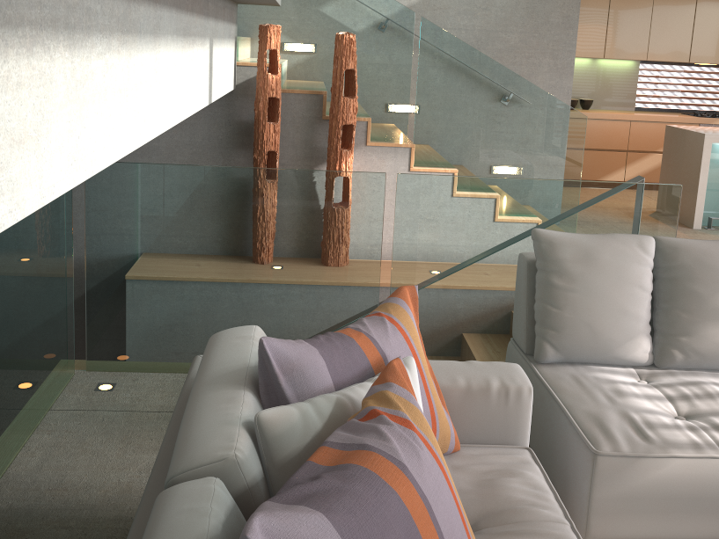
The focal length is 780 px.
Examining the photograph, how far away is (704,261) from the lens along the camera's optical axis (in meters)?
2.98

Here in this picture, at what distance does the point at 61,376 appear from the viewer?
342cm

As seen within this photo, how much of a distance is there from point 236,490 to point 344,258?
2.10 metres

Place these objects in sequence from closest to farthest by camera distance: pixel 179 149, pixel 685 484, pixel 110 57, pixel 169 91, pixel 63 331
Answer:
pixel 110 57 → pixel 685 484 → pixel 169 91 → pixel 63 331 → pixel 179 149

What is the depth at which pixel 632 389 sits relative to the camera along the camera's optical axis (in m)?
2.78

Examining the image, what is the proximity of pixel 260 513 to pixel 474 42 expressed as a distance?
6.09 metres

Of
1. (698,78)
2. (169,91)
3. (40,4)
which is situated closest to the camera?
(40,4)

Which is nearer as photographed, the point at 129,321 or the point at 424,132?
the point at 129,321

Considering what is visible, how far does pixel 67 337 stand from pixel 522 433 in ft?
6.81

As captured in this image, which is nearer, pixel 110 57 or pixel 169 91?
pixel 110 57

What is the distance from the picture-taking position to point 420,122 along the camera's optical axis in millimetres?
5528

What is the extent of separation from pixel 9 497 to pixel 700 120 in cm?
860

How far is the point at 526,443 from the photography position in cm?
240

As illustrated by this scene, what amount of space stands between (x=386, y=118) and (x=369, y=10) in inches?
30.4

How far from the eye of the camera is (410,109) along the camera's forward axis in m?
6.79

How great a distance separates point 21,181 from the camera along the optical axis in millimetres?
1370

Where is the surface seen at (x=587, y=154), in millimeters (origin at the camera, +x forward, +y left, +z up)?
(9106, -2697, 1361)

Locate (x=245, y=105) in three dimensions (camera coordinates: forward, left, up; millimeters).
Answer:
(5334, 799, 1138)

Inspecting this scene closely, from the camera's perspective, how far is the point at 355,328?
6.77ft

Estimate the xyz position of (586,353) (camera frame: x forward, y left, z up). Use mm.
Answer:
(2956, -847, -308)

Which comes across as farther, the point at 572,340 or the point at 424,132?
the point at 424,132

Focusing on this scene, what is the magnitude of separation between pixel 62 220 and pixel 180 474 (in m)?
2.06

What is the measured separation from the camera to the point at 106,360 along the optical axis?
364 centimetres
